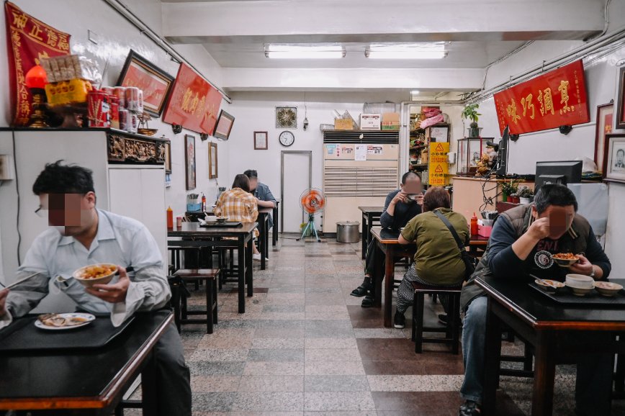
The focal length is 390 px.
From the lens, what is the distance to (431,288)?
331 cm

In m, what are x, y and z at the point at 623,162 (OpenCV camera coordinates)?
(2.89, -0.42, 3.62)

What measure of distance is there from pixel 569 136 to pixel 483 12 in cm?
190

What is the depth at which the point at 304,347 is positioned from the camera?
3.38 metres

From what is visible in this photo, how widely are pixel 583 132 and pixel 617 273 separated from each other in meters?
1.83

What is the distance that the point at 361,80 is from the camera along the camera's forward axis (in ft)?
26.2

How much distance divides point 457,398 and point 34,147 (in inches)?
123

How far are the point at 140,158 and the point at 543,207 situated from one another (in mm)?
2626

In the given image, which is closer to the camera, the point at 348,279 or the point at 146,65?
the point at 146,65

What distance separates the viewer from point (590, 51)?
4633 millimetres

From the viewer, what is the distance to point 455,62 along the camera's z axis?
24.4 ft

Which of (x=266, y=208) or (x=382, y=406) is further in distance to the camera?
(x=266, y=208)

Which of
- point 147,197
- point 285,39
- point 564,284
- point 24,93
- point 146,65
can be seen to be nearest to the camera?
point 564,284

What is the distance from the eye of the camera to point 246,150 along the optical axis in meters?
9.17

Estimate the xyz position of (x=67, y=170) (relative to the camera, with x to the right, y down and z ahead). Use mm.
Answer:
(-1076, -166, 1713)

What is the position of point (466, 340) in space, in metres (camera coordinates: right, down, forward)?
(0.96, 0.83, 2.44)

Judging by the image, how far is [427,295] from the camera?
4828 millimetres

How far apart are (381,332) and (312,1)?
156 inches

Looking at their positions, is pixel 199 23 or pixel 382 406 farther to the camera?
pixel 199 23

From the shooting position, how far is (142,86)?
168 inches

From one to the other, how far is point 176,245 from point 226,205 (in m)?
1.06

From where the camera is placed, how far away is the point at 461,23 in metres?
4.78

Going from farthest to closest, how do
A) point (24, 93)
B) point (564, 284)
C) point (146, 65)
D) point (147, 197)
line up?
1. point (146, 65)
2. point (147, 197)
3. point (24, 93)
4. point (564, 284)
